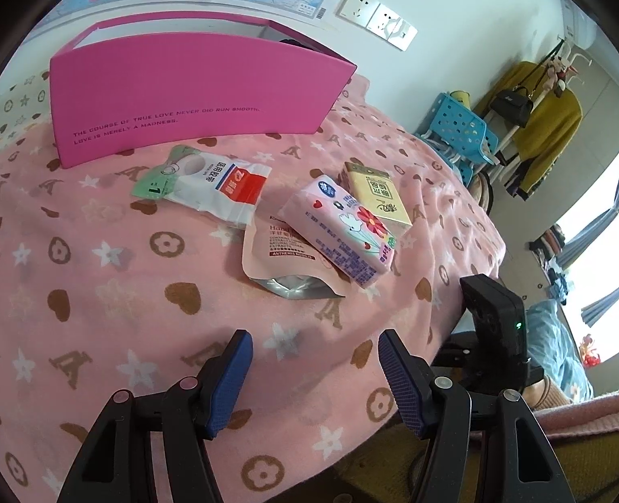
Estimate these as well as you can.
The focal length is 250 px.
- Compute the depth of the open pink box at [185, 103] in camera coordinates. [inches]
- The open pink box at [185, 103] sits about 6.4 in away.
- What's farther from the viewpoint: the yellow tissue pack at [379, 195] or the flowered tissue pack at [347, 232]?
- The yellow tissue pack, I'd say.
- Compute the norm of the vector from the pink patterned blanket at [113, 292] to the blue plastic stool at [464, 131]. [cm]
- Somewhere around 99.8 cm.
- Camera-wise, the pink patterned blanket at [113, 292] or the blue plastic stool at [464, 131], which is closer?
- Looks like the pink patterned blanket.
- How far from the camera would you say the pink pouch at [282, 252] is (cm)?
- Looks like 14.1 cm.
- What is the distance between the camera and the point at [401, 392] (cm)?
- Estimated at 7.7 cm.
